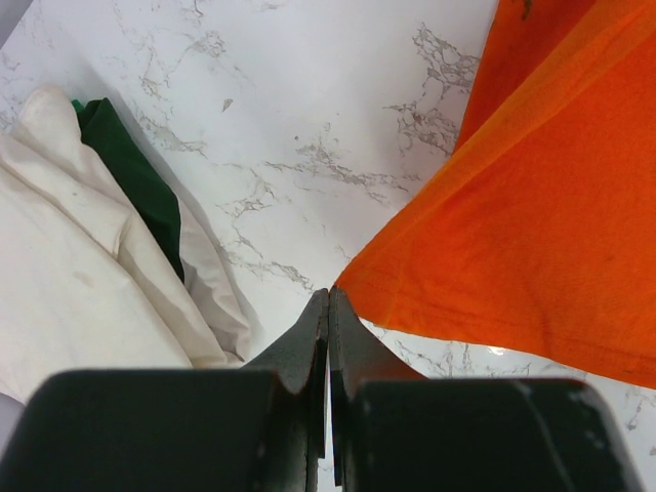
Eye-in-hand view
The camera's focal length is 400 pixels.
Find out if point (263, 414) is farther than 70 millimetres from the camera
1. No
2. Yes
1.
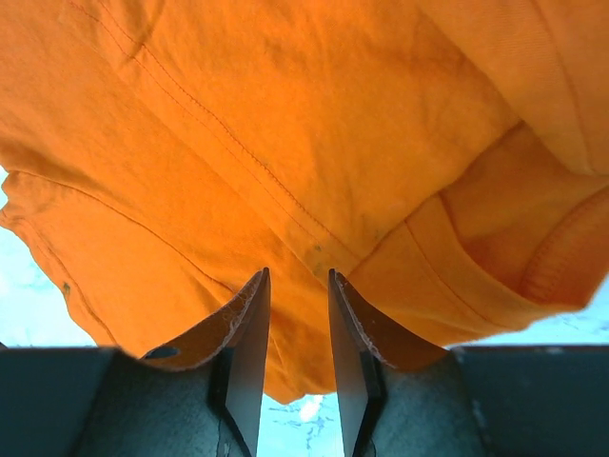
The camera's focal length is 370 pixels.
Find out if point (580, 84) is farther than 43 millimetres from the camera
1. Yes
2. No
1.
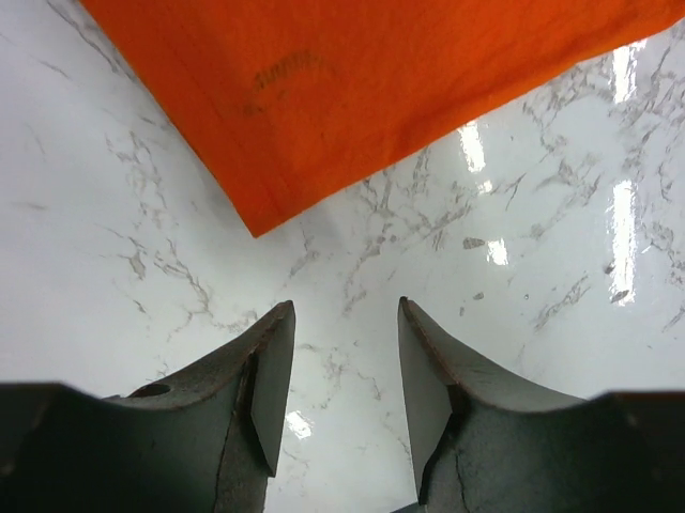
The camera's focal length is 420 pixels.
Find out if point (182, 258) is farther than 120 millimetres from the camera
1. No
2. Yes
2.
